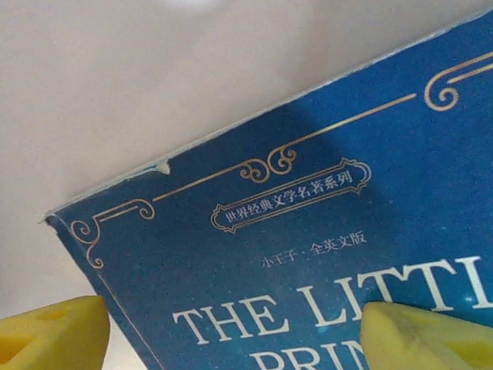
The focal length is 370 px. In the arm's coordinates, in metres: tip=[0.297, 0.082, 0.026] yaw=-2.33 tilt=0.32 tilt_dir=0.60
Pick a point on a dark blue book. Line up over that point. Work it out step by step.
Dark blue book: pixel (238, 255)
Where the gripper would land: (250, 292)
Gap right in the picture ≈ -0.004 m
Gap up in the picture ≈ 0.011 m
Picture right, in the arm's axes = (cos(yaw), sin(yaw)) = (cos(-2.33), sin(-2.33)) = (-0.688, -0.725)
Picture up, in the arm's axes = (-sin(yaw), cos(yaw)) = (0.725, -0.688)
Move = gap right × picture right + gap up × picture up = -0.004 × (-0.688, -0.725) + 0.011 × (0.725, -0.688) = (0.011, -0.005) m
Goal = tip + move = (0.297, 0.082) + (0.011, -0.005) = (0.308, 0.077) m
Length of the move = √(0.011² + (-0.005)²) = 0.012 m
Lined up before the move (within 0.02 m)? 0.012 < 0.02, so yes
